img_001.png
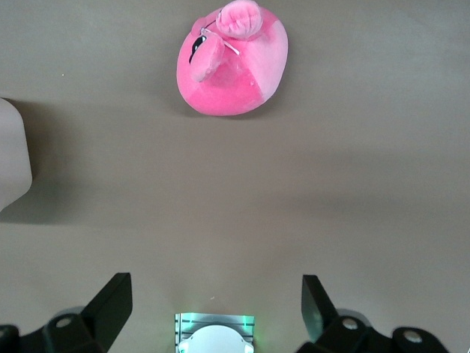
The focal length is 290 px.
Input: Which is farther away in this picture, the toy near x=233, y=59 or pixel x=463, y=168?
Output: pixel x=463, y=168
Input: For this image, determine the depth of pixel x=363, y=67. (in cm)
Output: 52.1
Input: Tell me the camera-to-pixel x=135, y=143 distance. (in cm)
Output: 56.4
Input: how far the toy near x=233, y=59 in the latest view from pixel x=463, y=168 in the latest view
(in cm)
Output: 53.1
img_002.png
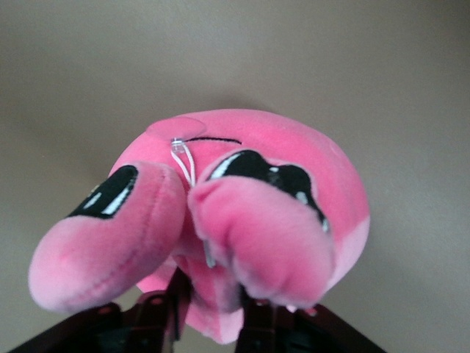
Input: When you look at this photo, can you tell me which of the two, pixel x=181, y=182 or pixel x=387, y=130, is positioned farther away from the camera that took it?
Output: pixel x=387, y=130
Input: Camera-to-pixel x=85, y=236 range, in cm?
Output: 10.4
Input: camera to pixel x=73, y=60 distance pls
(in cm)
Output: 25.6
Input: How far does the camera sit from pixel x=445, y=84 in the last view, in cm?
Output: 23.0
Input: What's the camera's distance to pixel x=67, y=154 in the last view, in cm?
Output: 27.5
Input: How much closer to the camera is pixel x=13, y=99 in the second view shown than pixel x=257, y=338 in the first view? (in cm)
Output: 45.8
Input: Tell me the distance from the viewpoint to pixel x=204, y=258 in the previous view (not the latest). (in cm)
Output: 64.9
